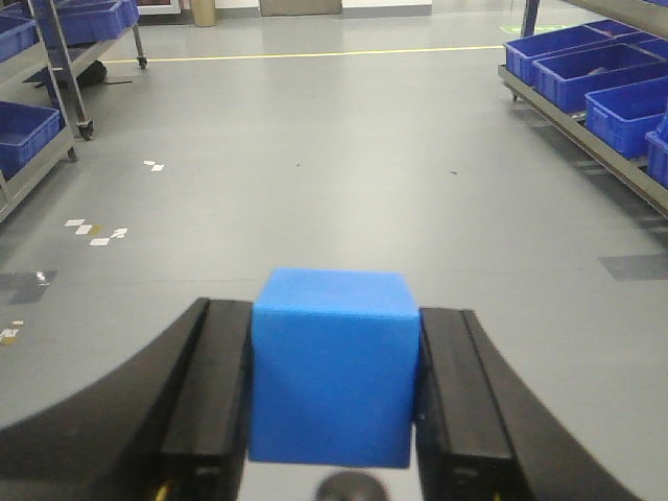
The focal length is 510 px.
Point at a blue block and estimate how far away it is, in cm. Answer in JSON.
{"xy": [337, 333], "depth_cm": 10.1}
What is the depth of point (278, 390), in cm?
10.5
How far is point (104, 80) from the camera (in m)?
3.685
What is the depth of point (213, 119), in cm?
296.8
